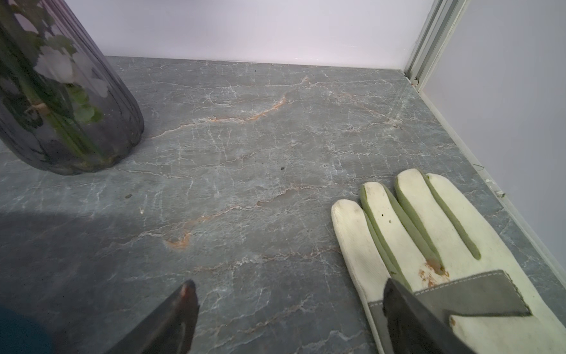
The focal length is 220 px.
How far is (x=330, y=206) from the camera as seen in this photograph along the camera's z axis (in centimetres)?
20.7

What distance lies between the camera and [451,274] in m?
0.163

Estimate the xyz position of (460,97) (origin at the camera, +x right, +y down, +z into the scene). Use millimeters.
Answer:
(292, -121, 341)

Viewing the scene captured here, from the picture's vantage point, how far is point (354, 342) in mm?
142

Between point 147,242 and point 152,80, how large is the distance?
25.6 centimetres

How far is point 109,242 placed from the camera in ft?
0.580

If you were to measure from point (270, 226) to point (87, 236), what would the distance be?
0.148 m

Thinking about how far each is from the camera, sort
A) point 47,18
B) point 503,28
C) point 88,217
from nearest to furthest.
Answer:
point 47,18 → point 88,217 → point 503,28

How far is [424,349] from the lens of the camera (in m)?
0.071

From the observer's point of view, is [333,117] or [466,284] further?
[333,117]

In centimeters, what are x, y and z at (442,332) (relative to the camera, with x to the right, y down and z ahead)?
(5.0, 4.5, 6.7)

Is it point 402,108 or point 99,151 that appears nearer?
point 99,151

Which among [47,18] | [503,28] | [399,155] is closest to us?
[47,18]

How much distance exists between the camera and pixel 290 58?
40.3cm

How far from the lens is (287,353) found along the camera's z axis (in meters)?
0.138

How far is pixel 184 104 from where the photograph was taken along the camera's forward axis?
0.297 m

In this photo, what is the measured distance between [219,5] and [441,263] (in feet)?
1.408

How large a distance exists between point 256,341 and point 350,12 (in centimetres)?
43.4

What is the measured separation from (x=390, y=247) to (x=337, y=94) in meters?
0.237

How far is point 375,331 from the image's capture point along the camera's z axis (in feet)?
0.455

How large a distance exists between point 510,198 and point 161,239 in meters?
0.391

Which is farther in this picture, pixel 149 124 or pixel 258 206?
pixel 149 124

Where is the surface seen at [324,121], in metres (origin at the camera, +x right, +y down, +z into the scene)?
(0.056, -0.070, 0.289)
